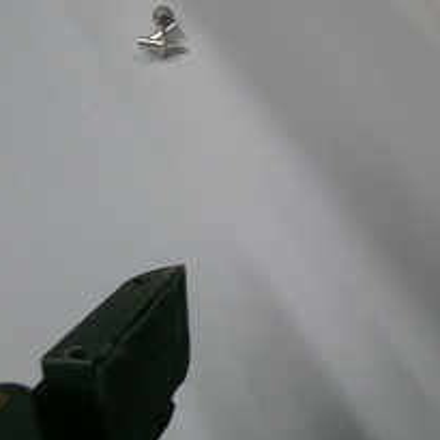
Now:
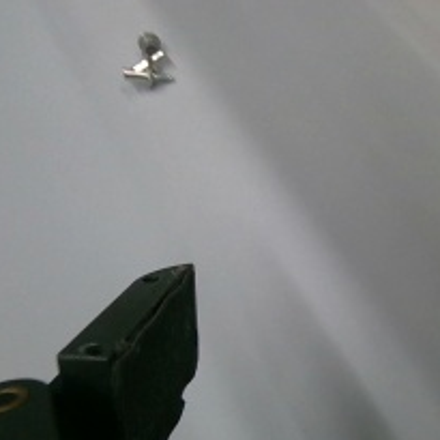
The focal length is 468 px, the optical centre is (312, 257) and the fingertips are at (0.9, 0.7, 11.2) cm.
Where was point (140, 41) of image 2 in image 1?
[154, 14]
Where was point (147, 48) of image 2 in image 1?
[161, 19]
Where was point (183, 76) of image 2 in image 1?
[195, 48]
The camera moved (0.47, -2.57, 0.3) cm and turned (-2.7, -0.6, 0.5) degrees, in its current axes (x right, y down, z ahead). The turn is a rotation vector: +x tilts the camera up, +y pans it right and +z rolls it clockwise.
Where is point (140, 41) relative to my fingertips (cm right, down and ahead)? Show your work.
Same point in image 1: (154, 14)
Lens distortion: small
Without the rotation = (154, 14) rotated by (2.7, 0.6, -0.5) degrees = (153, -12)
Disparity in y = -12 - 41 = -53 px
Pixels from centre = -12 - 257 = -269 px
Depth = (focal length * move down - pixels from centre * move ahead) / disparity = (468 * (-2.57) - (-269) * 0.3) / (-53) = (-1202.76 - (-80.7)) / (-53) = -1122.06 / (-53) = 21.2 cm
Right of the camera = (x - centre x) * depth / focal length = (140 - 312) * 21.2 / 468 = -7.8 cm
Down from the camera = (y - centre y) * depth / focal length = (41 - 257) * 21.2 / 468 = -9.8 cm
From the fingertips = (right, down, depth) - fingertips = (-7.8, -9.8, 21.2) - (0.9, 0.7, 11.2) = (-8.7, -10.5, 10.0) cm
Is that point where the fingertips would close? no
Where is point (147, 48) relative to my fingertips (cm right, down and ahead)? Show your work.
Same point in image 1: (161, 19)
Lens distortion: small
Without the rotation = (161, 19) rotated by (2.7, 0.6, -0.5) degrees = (160, -7)
Disparity in y = -7 - 48 = -55 px
Pixels from centre = -7 - 257 = -264 px
Depth = (focal length * move down - pixels from centre * move ahead) / disparity = (468 * (-2.57) - (-264) * 0.3) / (-55) = (-1202.76 - (-79.2)) / (-55) = -1123.56 / (-55) = 20.4 cm
Right of the camera = (x - centre x) * depth / focal length = (147 - 312) * 20.4 / 468 = -7.2 cm
Down from the camera = (y - centre y) * depth / focal length = (48 - 257) * 20.4 / 468 = -9.1 cm
From the fingertips = (right, down, depth) - fingertips = (-7.2, -9.1, 20.4) - (0.9, 0.7, 11.2) = (-8.1, -9.8, 9.2) cm
Is that point where the fingertips would close? no
